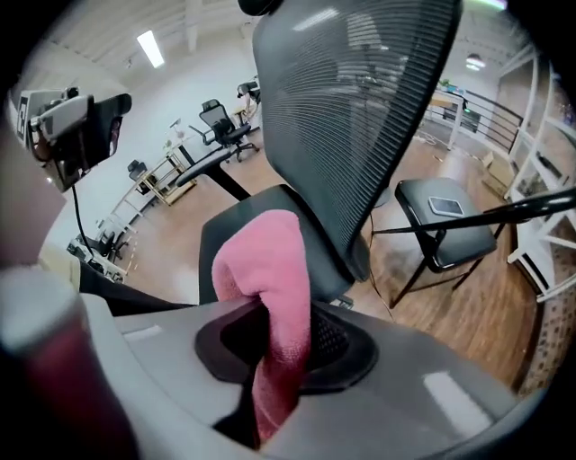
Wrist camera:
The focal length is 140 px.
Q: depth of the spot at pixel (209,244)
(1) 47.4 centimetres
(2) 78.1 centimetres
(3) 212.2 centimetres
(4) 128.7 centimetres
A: 1
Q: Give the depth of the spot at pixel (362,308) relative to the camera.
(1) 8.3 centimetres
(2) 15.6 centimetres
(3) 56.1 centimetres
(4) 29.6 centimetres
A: 3
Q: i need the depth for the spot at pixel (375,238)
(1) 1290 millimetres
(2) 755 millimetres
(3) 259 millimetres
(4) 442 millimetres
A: 2
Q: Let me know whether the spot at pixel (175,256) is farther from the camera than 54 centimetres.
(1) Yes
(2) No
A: 1
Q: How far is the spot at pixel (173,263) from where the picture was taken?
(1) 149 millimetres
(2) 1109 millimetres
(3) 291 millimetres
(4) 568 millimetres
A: 2
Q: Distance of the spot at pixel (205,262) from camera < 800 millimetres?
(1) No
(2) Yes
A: 2
